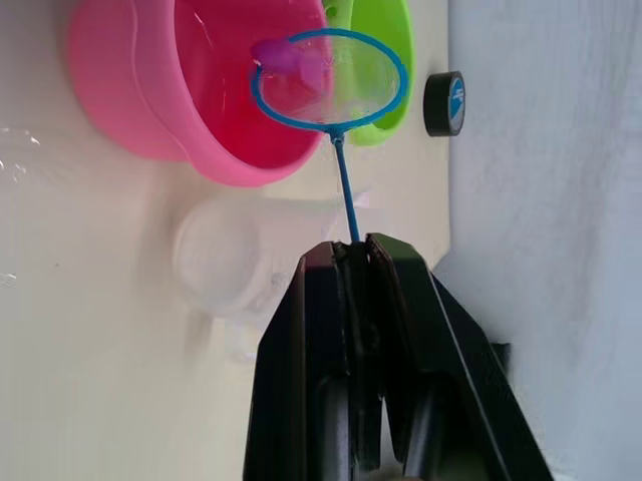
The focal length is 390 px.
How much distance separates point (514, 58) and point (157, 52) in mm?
689

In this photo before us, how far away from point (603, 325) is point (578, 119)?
1.287ft

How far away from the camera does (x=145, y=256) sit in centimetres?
22.2

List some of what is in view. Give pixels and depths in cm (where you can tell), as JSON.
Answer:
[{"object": "pink fish", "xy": [282, 55], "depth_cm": 18.7}, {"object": "net", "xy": [330, 81]}]

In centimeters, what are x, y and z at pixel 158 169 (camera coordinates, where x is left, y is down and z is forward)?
(9.1, -3.8, 22.2)

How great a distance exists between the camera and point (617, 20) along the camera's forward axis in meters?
0.578

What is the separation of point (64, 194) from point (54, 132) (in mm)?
28

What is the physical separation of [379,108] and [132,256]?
15.0cm

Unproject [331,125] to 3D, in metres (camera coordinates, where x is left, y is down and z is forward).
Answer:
(-0.004, -0.046, 0.164)

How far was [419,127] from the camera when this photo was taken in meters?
0.565

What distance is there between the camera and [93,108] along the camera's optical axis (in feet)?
0.596

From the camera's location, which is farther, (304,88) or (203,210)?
(203,210)

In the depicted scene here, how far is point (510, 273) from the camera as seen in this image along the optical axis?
0.815m

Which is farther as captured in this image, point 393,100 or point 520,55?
point 520,55

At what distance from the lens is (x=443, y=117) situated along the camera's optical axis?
585 mm

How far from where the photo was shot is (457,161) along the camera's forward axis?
0.780 meters

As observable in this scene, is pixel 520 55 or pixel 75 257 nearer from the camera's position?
pixel 75 257

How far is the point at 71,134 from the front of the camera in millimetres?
183
